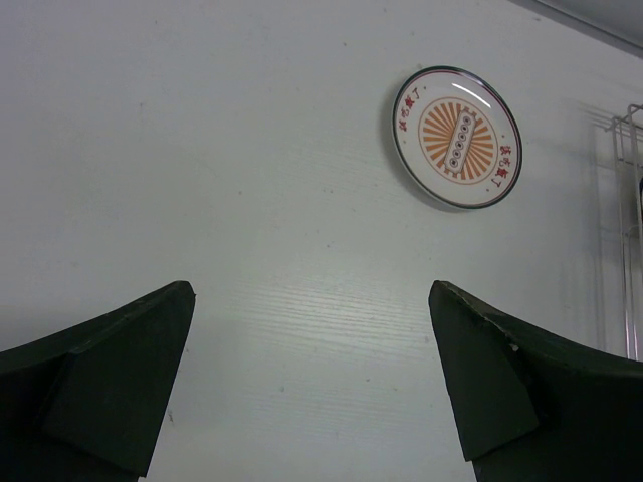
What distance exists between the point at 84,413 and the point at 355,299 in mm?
315

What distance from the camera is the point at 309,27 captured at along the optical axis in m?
0.43

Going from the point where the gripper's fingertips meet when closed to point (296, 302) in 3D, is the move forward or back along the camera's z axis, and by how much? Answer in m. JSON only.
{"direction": "forward", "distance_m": 0.219}

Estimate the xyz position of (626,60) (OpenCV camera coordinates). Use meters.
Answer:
(0.464, -0.285, 0.596)

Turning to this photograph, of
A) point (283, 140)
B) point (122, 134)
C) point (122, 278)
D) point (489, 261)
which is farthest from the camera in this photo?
point (489, 261)

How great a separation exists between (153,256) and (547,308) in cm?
43.2

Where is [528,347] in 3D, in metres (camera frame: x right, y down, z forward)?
(0.043, 0.021, 0.082)

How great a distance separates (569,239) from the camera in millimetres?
489

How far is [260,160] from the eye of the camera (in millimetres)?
384

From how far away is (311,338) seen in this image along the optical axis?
366mm

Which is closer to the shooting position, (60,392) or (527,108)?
(60,392)

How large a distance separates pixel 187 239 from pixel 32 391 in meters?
0.29

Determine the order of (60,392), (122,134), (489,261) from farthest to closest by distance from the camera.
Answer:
1. (489,261)
2. (122,134)
3. (60,392)

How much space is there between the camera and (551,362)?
72 millimetres

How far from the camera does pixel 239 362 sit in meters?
0.34

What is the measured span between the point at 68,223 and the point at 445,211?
1.205ft

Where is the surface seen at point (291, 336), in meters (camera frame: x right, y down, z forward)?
(-0.030, 0.083, 0.361)

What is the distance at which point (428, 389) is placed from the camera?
0.39 metres

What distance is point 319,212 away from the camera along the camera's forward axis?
39.3 centimetres

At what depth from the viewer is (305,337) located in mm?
365

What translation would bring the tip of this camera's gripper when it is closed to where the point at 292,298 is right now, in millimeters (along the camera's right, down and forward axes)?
(-23, 32, 219)

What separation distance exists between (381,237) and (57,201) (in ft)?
0.97

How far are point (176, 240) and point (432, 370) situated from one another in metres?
0.28

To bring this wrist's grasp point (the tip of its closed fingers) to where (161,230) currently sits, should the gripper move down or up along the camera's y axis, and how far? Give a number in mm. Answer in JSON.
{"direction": "up", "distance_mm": 31}

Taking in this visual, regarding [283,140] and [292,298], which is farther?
[283,140]

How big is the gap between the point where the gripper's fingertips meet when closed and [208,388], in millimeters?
230

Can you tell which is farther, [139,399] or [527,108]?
[527,108]
